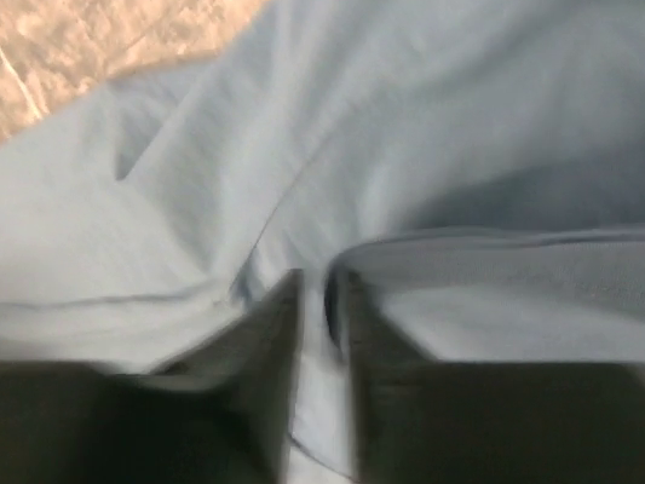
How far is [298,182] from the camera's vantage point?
21.0 centimetres

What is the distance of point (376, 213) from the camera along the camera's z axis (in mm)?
199

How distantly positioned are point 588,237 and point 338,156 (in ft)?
0.33

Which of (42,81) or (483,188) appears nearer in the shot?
(483,188)

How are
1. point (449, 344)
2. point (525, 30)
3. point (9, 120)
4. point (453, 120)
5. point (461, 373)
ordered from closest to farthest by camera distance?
point (461, 373) → point (525, 30) → point (453, 120) → point (449, 344) → point (9, 120)

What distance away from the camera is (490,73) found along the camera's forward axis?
0.16 metres

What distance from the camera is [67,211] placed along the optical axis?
28.9cm

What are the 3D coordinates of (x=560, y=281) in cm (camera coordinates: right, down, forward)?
(8.4, 1.4, 16.5)

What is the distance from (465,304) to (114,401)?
166mm

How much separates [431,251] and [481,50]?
7.5cm

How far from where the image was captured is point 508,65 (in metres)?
0.16

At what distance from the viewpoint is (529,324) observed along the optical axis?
0.18 m

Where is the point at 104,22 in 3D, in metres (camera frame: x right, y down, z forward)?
(-0.105, -0.105, 0.226)

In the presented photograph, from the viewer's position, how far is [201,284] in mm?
260

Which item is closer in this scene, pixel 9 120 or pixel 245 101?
pixel 245 101

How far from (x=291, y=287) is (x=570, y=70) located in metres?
0.11

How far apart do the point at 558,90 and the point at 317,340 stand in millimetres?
151

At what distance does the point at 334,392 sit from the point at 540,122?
158 mm

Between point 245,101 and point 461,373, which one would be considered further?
point 245,101

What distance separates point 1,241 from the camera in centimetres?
33.3

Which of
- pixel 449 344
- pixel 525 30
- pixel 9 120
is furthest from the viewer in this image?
pixel 9 120

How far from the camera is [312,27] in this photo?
182mm

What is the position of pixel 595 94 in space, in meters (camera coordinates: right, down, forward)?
(0.089, -0.048, 0.149)
